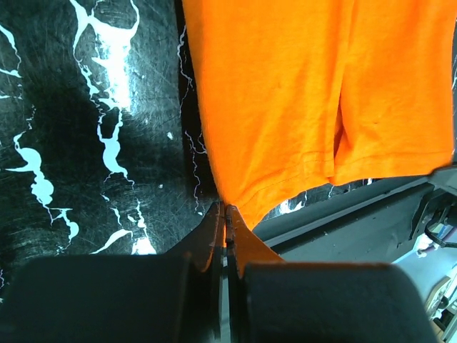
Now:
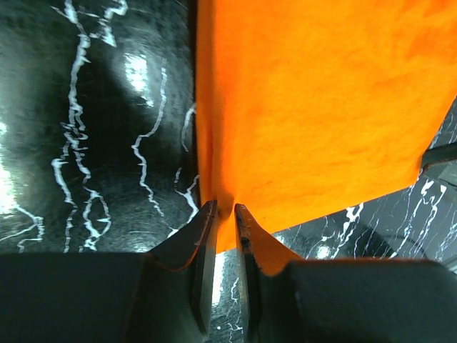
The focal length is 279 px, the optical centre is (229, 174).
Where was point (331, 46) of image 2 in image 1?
out of view
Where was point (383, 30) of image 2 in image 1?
out of view
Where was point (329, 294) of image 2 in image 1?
on the gripper
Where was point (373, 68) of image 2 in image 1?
out of view
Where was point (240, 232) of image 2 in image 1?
on the gripper
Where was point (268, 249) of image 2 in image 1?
on the gripper
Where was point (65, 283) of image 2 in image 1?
on the gripper
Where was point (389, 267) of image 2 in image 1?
on the gripper
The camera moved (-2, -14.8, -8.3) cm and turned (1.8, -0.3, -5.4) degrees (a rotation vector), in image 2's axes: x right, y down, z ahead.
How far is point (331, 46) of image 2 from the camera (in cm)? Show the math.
Match in image 1: out of view, so can't triangulate
Depth ≈ 14.6 cm
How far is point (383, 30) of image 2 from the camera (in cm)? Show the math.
Match in image 1: out of view, so can't triangulate
Depth ≈ 15.8 cm
